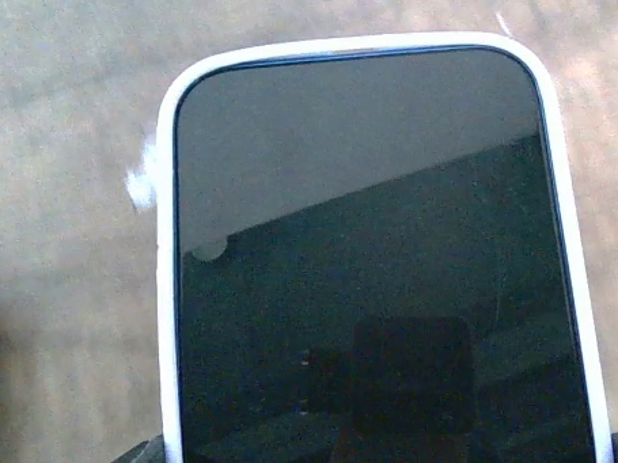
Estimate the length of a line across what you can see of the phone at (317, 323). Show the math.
Actual size ≈ 7.4 cm
Opposite edges: (159, 330), (591, 312)
Apparent size = √((591 - 159)² + (330 - 312)²) = 432 px
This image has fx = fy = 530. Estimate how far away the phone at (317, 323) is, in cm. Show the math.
Depth = focal length · actual size / apparent size = 530 · 7.4 / 432 = 9.1 cm
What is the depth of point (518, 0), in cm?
11.4
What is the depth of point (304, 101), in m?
0.098
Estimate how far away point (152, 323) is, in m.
0.105
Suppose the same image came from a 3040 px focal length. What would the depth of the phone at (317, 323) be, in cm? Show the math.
Depth = focal length · actual size / apparent size = 3040 · 7.4 / 432 = 52.1 cm
